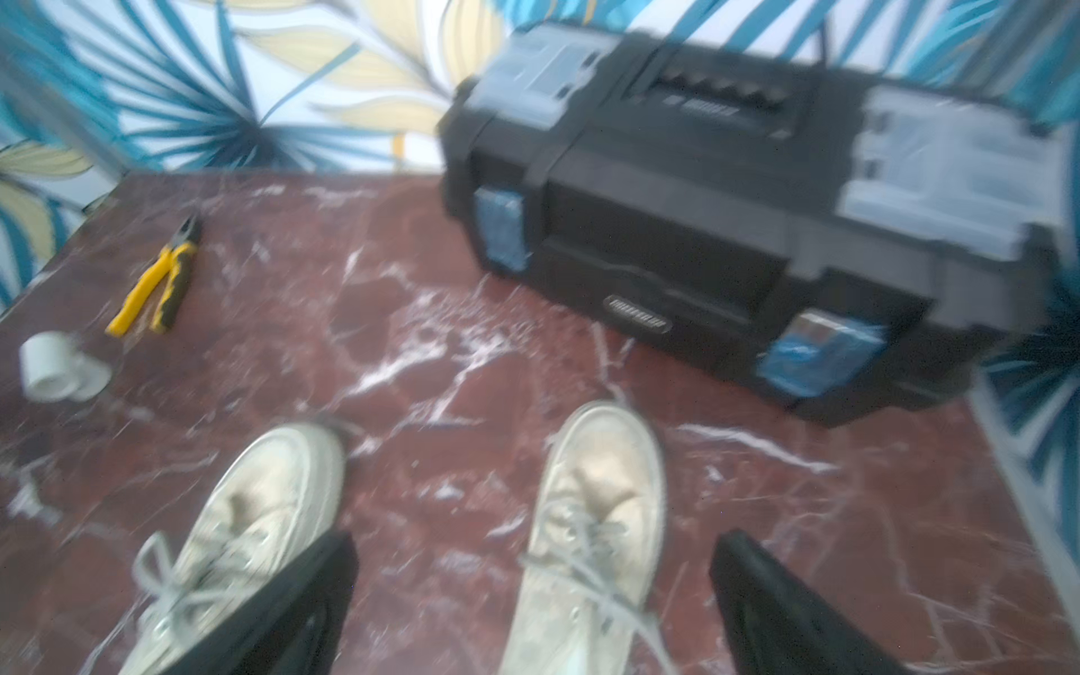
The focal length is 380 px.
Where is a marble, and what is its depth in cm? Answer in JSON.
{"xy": [346, 322], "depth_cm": 44.1}
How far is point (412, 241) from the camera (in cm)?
49.4
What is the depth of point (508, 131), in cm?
29.2
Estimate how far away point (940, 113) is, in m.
0.250
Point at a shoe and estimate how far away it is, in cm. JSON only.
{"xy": [275, 498], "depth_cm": 31.4}
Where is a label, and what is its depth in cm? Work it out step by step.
Pixel: (616, 305)
Endpoints: (604, 299), (669, 330)
Size in the image = √((669 - 604)² + (330 - 299)²) = 72 px
Real size ≈ 6.3 cm
Depth = focal length · real size / size in the image = 380 · 6.3 / 72 = 33.2 cm
